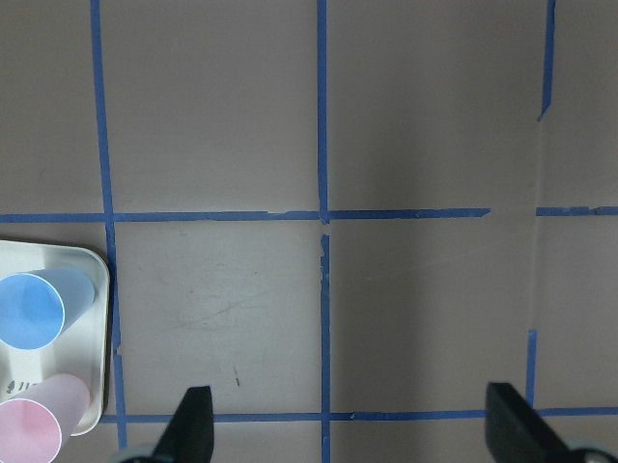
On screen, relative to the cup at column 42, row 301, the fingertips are lower.
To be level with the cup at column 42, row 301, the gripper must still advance 32.2 centimeters.
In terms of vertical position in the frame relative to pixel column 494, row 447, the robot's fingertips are further up.
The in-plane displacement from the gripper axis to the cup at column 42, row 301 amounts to 30.7 centimeters to the left and 5.1 centimeters down.
